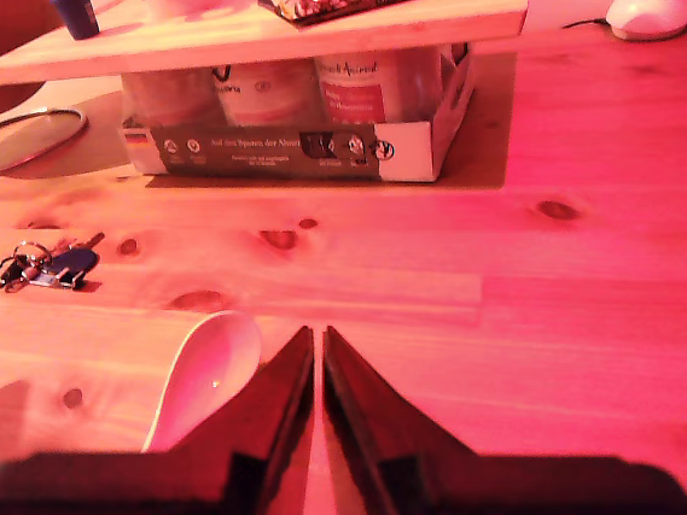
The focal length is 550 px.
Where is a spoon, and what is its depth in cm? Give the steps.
Position in the image: (219, 355)
Opposite edges: (152, 423), (254, 321)
Size in pixels = √((254 − 152)² + (423 − 321)²) = 144 px
Real size ≈ 7.8 cm
Depth = focal length × real size / size in pixels = 550 × 7.8 / 144 = 29.8 cm
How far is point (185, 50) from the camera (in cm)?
42.7
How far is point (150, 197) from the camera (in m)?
0.537
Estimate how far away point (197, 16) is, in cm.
50.3
